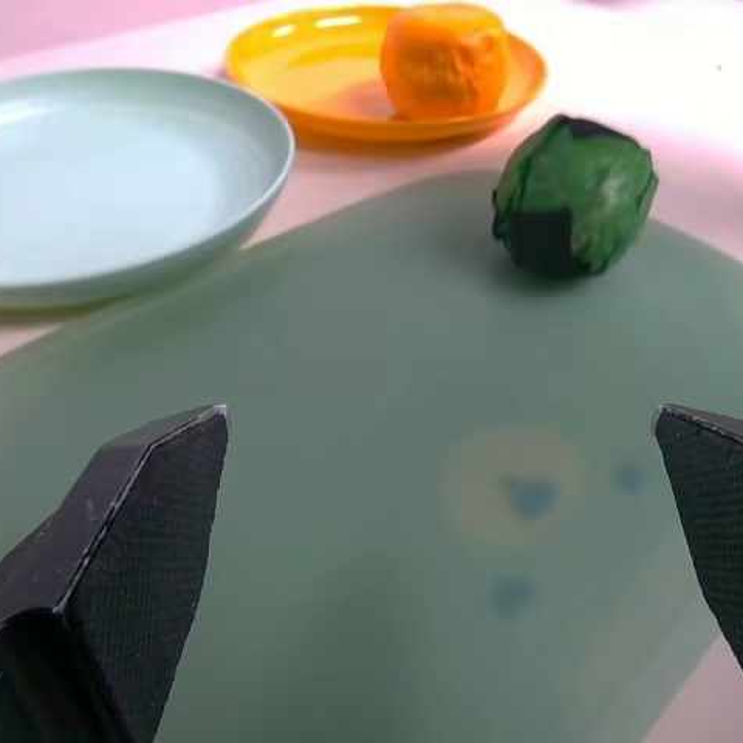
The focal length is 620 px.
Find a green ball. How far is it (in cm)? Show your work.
Position in the image: (573, 192)
Edges: (536, 276), (606, 127)
Size in pixels = √((606 - 536)² + (276 - 127)²) = 165 px
Physical size ≈ 5.7 cm
Distance = focal length × physical size / size in pixels = 620 × 5.7 / 165 = 21.4 cm
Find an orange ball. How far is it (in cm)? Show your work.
Position in the image: (448, 59)
Edges: (381, 63), (506, 63)
Size in pixels = 506 - 381 = 125 px
Physical size ≈ 6.7 cm
Distance = focal length × physical size / size in pixels = 620 × 6.7 / 125 = 33.2 cm
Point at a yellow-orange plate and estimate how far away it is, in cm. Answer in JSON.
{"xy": [327, 64], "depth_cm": 40.2}
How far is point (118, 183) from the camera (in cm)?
29.2
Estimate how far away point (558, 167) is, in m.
0.22
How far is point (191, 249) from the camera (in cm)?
23.1
